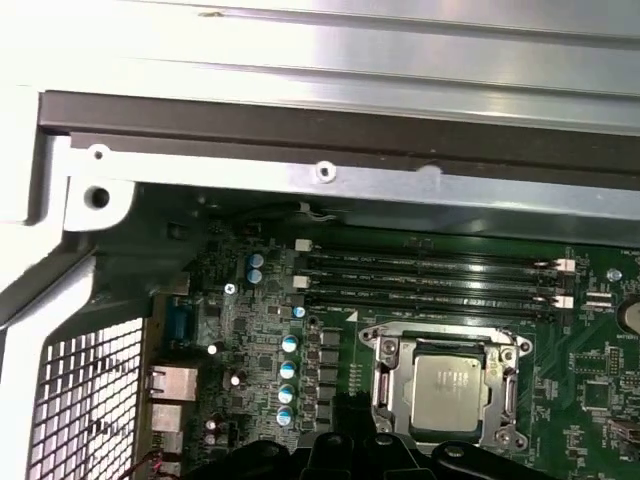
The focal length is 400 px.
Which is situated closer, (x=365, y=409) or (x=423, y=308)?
(x=365, y=409)

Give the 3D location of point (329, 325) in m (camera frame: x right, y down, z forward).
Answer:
(0.006, 0.047, 0.233)

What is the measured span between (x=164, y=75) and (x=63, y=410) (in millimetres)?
213

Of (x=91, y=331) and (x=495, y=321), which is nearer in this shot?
(x=91, y=331)

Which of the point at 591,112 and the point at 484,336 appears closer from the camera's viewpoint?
the point at 484,336

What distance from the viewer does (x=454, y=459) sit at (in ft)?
0.34

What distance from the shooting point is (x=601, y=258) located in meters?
0.24

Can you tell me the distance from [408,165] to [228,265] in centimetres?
16.7

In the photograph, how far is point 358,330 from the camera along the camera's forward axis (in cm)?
23.3

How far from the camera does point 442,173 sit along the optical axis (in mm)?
87

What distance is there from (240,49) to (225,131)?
0.21 meters

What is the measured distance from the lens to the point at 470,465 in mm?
100

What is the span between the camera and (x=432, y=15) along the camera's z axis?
262 millimetres

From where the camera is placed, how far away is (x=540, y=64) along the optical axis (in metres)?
0.26

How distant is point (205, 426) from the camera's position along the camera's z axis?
223mm

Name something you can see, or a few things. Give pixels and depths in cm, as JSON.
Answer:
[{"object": "motherboard", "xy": [251, 331], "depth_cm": 23.3}, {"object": "cpu", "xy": [450, 384], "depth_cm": 22.4}, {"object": "board", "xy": [330, 301], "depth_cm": 23.3}, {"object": "cover", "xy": [382, 384], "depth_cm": 22.8}, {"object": "case", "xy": [301, 90], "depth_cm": 26.4}]

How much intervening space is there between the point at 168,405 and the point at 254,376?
5.0 cm

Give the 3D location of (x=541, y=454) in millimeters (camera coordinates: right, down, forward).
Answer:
(131, 123, 231)
